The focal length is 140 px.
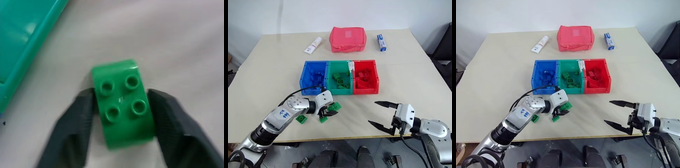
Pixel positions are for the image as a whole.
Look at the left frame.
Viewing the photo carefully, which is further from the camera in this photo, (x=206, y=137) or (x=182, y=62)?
(x=182, y=62)

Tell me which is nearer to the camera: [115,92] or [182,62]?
[115,92]

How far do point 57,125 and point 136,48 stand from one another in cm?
8.4

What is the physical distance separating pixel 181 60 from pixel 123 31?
0.055 m

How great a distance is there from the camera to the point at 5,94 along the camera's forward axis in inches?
3.36

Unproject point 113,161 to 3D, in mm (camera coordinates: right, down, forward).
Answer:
(1, 50, 87)

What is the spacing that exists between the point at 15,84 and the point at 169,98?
0.096m

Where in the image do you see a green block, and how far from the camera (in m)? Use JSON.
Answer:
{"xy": [123, 105], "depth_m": 0.085}

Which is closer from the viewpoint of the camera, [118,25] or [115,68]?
[115,68]

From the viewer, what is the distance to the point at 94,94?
0.093 meters

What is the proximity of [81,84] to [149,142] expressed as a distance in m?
0.063

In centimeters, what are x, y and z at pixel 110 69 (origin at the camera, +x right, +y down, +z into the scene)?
(0.0, -1.0, 9.3)

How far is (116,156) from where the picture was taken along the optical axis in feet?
0.290

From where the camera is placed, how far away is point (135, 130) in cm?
8.2

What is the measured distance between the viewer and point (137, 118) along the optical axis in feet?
0.273

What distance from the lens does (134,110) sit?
0.270 feet

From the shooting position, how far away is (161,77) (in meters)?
0.107

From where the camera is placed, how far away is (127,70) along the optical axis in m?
0.091
